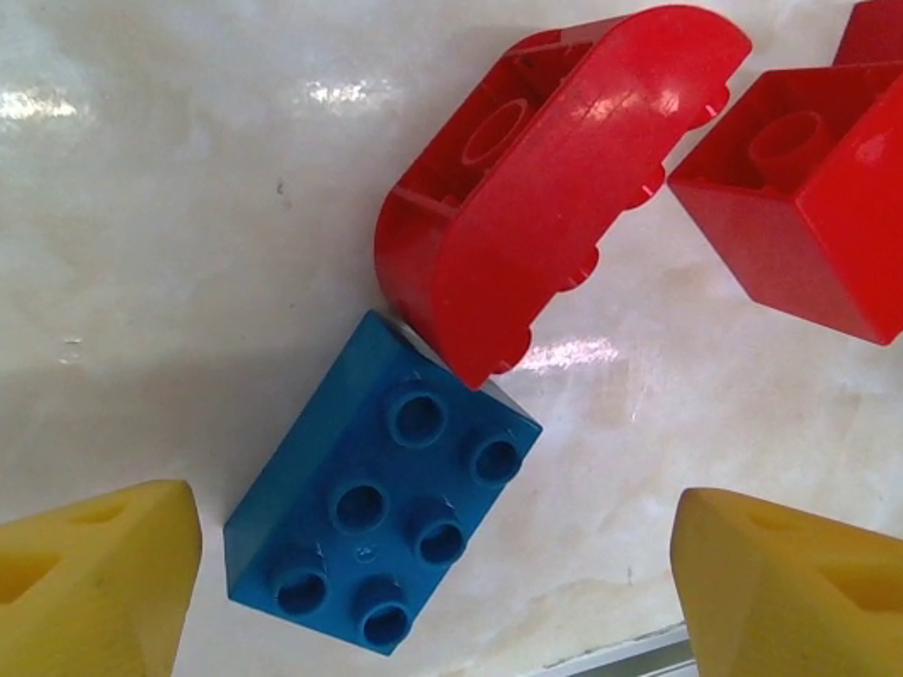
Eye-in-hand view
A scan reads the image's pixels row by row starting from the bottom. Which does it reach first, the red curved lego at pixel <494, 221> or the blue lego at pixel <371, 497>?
The blue lego

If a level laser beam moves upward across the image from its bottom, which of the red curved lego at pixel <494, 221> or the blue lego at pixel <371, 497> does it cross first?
The blue lego

